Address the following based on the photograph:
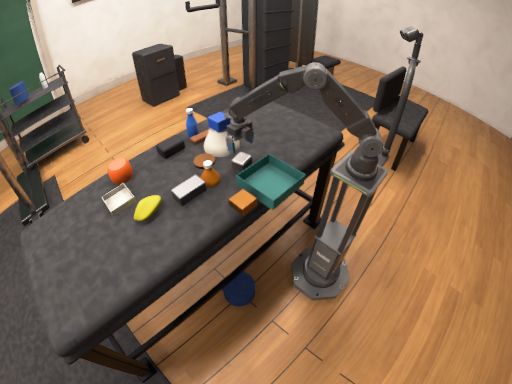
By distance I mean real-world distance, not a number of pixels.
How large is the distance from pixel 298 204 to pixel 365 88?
2.990m

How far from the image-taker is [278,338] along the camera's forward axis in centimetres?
133.5

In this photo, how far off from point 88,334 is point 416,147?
3380 mm

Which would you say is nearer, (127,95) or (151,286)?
(151,286)

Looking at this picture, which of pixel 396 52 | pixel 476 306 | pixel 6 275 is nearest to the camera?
pixel 476 306

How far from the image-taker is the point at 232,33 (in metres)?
5.442

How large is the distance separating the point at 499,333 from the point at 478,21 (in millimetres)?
4720

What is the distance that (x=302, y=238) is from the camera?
1835 mm

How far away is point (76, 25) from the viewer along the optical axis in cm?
293.2

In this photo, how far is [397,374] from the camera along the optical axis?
1.106m

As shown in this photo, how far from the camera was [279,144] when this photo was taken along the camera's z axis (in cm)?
127.9

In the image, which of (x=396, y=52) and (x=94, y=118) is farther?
(x=396, y=52)

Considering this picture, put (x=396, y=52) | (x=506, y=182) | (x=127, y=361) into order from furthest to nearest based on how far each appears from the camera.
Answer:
(x=396, y=52), (x=506, y=182), (x=127, y=361)

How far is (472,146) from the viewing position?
9.205 ft

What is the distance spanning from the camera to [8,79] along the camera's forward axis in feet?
8.145

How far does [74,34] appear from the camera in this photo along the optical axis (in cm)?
300.0

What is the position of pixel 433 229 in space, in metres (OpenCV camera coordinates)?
(1.527, 0.323, 1.847)

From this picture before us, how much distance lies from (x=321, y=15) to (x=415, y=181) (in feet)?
15.133

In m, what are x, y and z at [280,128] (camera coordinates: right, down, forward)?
(0.134, -0.349, 1.387)

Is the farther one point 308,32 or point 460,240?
point 308,32

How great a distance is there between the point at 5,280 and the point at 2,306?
0.844 ft

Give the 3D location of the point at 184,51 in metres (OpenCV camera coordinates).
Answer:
(-1.534, -3.015, 4.844)

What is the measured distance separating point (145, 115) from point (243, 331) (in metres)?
2.952
